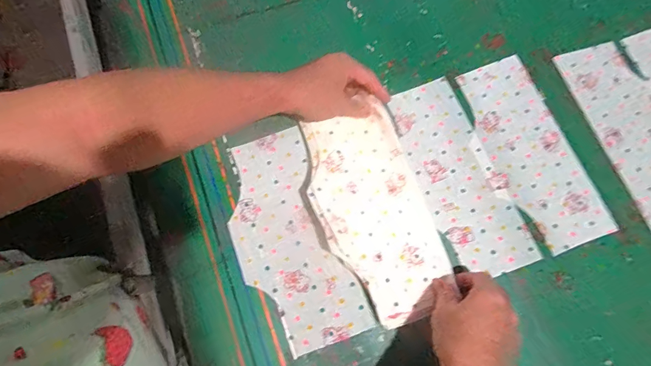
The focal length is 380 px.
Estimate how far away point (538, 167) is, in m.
0.541
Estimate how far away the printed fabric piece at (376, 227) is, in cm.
49.4
